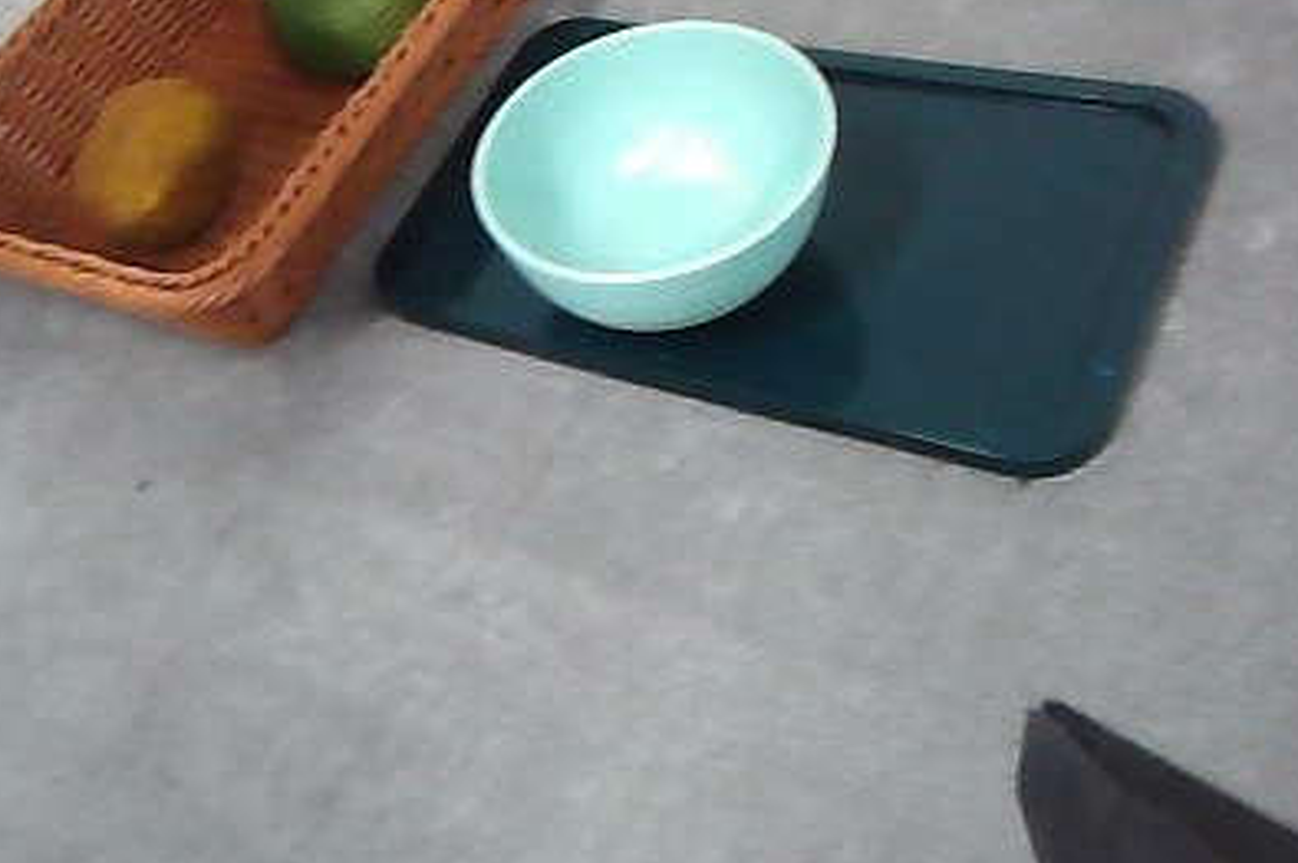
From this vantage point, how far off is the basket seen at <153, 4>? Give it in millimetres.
Depth: 659 mm.
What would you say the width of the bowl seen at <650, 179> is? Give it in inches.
Looks like 4.8 in.
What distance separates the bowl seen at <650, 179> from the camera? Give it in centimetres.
Approximately 54.3 cm.
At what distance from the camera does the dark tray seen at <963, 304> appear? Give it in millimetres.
About 487 mm.
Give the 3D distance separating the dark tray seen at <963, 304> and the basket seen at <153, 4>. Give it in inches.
I get 14.8 in.
